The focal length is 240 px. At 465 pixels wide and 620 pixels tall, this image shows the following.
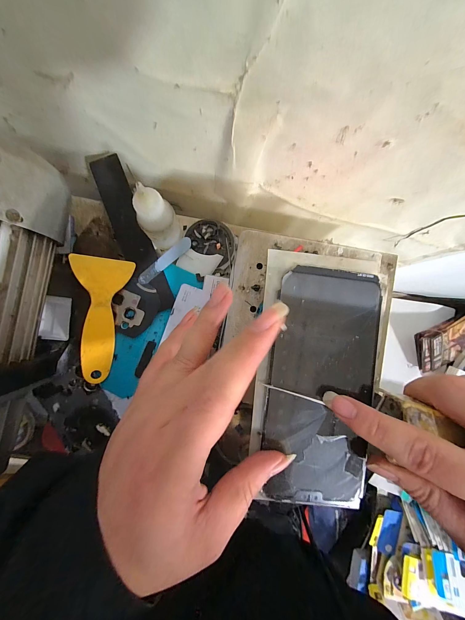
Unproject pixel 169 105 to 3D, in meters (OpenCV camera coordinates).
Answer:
(-0.055, -0.179, 0.213)

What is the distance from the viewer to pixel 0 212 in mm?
166

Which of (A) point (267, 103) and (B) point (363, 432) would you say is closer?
(B) point (363, 432)

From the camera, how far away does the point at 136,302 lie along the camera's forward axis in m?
0.268

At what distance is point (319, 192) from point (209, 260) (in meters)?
0.164

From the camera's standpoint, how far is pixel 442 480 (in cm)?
12.2

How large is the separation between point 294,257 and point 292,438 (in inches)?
4.86

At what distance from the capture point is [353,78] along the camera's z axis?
0.168 meters

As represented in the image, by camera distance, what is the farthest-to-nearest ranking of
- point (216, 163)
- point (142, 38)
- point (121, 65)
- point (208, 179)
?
point (208, 179) → point (216, 163) → point (121, 65) → point (142, 38)

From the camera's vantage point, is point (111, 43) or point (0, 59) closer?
point (111, 43)

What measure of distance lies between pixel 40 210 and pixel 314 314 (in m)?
0.221

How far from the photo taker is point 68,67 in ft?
0.634

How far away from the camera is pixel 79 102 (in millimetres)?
224

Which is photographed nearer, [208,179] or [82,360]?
[82,360]

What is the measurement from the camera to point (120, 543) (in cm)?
10.8

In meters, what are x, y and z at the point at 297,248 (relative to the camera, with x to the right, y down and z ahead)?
(0.060, -0.056, 0.222)

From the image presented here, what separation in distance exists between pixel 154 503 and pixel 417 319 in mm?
872

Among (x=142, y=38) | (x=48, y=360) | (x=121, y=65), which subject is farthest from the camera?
(x=48, y=360)

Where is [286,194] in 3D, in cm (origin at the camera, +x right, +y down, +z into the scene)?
(7.1, -15.1, 31.8)

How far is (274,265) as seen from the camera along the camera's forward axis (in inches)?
6.60

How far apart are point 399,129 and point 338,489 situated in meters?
0.282

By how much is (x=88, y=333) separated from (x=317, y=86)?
0.291 metres

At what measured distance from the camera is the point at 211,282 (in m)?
0.269
